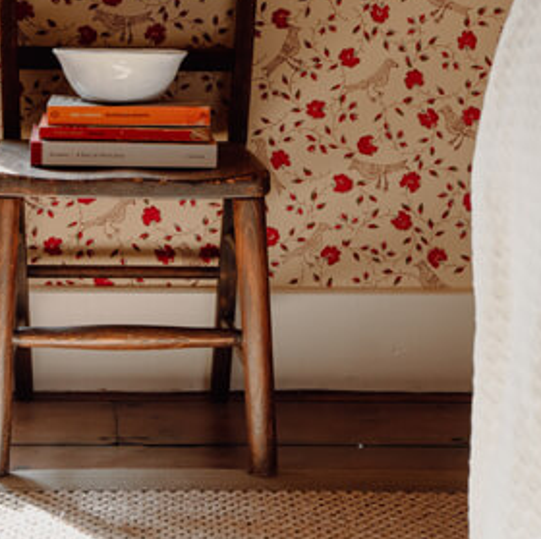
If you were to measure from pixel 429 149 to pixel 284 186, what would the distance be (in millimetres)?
219

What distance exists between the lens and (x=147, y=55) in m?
1.77

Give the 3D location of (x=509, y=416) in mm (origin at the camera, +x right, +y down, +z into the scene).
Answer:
(193, 119, 1160)

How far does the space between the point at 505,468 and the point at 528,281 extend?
159mm

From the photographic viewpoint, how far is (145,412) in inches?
77.7

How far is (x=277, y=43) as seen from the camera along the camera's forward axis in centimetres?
202

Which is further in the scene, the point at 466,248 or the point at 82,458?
the point at 466,248

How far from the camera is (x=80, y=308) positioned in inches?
80.8

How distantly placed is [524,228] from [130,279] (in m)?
1.00

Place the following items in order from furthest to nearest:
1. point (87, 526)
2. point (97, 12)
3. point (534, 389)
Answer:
point (97, 12) > point (87, 526) > point (534, 389)

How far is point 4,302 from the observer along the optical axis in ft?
5.37

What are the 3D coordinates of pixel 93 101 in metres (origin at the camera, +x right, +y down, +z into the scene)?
(-0.22, -0.21, 1.78)

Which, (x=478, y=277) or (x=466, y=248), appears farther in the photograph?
(x=466, y=248)

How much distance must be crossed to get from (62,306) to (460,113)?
2.12 feet

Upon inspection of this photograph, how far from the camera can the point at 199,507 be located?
5.39 ft

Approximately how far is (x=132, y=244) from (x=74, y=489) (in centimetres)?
50

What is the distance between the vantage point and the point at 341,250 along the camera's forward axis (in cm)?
211

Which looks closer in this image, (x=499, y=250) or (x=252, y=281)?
(x=499, y=250)

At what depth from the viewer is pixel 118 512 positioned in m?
1.61

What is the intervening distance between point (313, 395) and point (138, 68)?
58cm

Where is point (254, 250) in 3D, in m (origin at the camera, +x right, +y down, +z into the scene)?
(-0.02, -0.02, 1.70)

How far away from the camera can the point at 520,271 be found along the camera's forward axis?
3.73 feet

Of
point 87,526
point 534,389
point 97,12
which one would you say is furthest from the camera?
point 97,12
